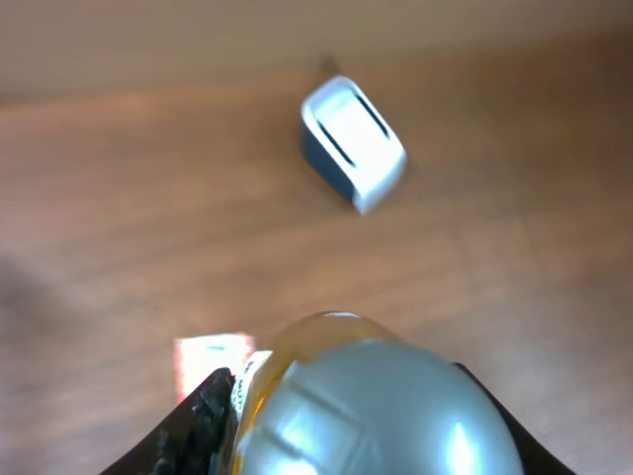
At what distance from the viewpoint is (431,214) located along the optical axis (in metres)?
0.546

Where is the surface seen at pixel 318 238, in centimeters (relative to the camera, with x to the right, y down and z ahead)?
(0.3, 0.1, 51.2)

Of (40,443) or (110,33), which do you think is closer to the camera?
(40,443)

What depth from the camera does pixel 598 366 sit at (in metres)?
0.496

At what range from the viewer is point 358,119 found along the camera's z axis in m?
0.492

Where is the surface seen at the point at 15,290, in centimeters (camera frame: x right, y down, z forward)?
(-30.3, 5.4, 44.6)

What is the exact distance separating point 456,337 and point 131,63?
1.658 ft

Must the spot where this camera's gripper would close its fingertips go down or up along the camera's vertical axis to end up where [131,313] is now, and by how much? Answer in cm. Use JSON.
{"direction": "down", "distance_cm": 4.4}

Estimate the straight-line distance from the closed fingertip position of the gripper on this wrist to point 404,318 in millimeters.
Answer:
408

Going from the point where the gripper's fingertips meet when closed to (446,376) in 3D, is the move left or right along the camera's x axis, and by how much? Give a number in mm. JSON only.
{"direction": "right", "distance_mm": 21}

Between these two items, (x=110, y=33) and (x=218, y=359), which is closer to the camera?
(x=218, y=359)

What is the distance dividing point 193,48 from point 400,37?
0.955ft

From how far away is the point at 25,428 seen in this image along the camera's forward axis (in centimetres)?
40.0

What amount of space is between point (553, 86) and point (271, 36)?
461 mm

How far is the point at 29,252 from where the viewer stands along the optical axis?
46.2cm

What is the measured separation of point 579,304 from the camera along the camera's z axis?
0.525 metres

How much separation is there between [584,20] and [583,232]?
393 millimetres

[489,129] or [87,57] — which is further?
[489,129]

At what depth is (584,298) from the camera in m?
0.529

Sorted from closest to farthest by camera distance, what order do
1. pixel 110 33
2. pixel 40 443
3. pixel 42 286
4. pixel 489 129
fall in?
pixel 40 443, pixel 42 286, pixel 110 33, pixel 489 129

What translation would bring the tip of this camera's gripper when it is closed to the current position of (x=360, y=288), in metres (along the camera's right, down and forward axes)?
(0.047, 0.025, 0.399)

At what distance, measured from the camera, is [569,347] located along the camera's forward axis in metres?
0.500

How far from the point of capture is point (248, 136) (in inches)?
21.80

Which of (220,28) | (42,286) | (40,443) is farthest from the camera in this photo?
(220,28)

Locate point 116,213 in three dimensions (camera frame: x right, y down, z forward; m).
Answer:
(-0.223, -0.027, 0.491)

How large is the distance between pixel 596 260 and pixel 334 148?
0.390 m

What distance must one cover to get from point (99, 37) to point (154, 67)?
71 millimetres
